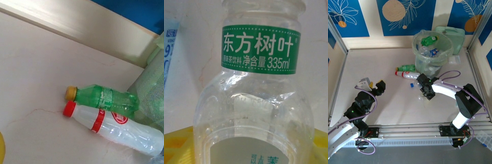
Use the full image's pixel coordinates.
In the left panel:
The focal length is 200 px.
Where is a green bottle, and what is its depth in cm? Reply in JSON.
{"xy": [105, 98], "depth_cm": 41.0}
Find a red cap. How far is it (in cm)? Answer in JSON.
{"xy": [69, 109], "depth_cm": 37.9}
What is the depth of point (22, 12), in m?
0.59
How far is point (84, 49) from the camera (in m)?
0.62
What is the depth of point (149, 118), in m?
0.43
